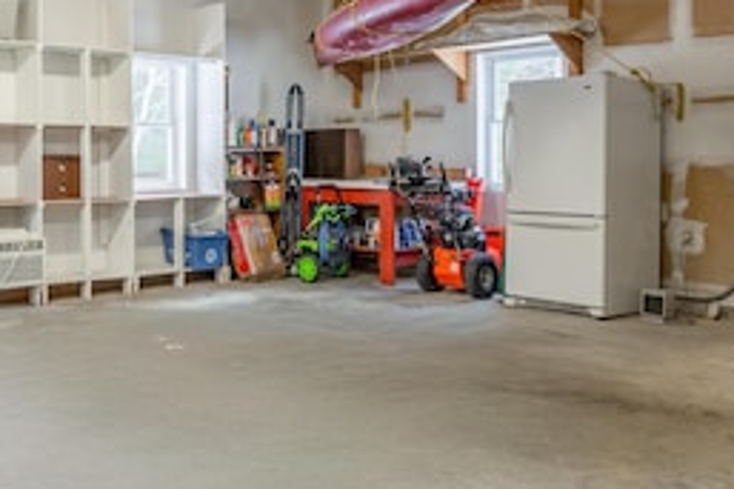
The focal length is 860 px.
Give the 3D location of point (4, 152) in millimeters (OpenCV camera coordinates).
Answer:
(-2938, -734, 6564)

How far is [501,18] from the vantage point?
25.2ft

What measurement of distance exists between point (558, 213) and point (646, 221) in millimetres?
699

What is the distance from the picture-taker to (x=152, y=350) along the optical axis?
505 centimetres

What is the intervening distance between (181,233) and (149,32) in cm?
190

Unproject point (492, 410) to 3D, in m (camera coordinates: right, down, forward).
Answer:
(0.51, 0.72, 4.20)

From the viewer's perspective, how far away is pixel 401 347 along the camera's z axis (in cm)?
542

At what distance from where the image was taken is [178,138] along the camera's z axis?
7884 mm

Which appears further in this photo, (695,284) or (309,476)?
(695,284)

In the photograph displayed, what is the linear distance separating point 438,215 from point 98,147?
3.03 metres

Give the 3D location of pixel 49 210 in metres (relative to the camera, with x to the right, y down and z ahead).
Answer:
(-2.63, -0.28, 6.83)

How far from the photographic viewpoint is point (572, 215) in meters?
6.79

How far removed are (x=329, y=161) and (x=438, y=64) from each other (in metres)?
1.41

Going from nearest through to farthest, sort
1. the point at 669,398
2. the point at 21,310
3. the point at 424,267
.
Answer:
the point at 669,398
the point at 21,310
the point at 424,267

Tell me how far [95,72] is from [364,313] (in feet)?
9.77

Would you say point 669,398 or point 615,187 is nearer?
point 669,398

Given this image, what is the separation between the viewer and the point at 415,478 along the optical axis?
3261 mm

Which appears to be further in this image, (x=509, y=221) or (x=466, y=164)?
(x=466, y=164)

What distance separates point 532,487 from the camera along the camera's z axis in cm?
328

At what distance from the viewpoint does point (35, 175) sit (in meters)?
6.36

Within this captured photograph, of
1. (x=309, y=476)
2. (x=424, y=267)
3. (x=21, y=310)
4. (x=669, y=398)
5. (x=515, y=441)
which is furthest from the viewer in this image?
(x=424, y=267)

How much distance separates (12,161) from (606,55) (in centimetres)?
491

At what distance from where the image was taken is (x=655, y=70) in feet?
24.0
